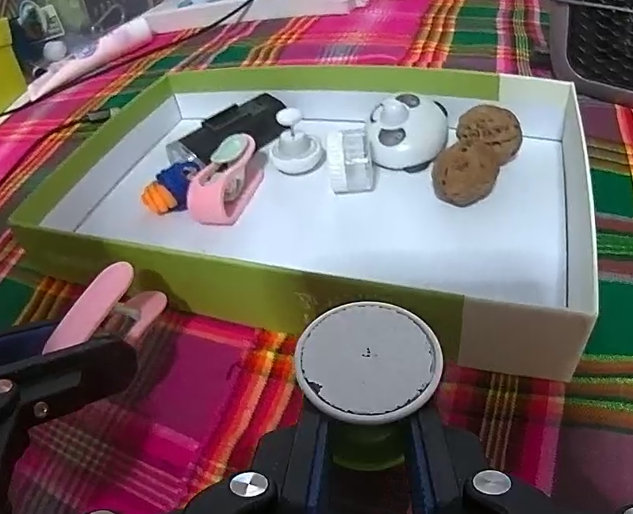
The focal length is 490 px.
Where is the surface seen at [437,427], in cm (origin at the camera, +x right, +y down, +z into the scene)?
(2.4, 3.5, 9.3)

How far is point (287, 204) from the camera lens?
0.22m

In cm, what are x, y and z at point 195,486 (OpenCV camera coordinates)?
(-3.9, 7.0, 13.6)

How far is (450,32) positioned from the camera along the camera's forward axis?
0.36m

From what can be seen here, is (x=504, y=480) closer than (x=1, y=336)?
Yes

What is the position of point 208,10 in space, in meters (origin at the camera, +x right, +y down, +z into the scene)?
(-0.120, -0.261, 0.464)

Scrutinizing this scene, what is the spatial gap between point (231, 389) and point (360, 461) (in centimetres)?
6.4

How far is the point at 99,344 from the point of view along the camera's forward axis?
0.13m

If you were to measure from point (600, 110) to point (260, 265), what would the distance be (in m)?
0.23

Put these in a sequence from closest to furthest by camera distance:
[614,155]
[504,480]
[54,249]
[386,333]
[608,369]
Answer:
[504,480] < [386,333] < [608,369] < [54,249] < [614,155]

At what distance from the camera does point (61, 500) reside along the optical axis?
13.8cm

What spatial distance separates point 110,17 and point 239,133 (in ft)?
1.58

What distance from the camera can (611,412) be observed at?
0.413 feet

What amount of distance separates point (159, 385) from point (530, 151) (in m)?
0.20

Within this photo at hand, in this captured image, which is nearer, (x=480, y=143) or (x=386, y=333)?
(x=386, y=333)

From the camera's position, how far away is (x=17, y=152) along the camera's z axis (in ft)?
1.14

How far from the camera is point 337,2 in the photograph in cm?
41.9

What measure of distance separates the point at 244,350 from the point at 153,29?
0.47 m

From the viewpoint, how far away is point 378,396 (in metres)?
0.10

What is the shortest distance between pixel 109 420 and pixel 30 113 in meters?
0.38

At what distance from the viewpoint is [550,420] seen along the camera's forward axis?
0.425 ft

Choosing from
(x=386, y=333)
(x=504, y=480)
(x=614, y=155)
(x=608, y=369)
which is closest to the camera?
(x=504, y=480)
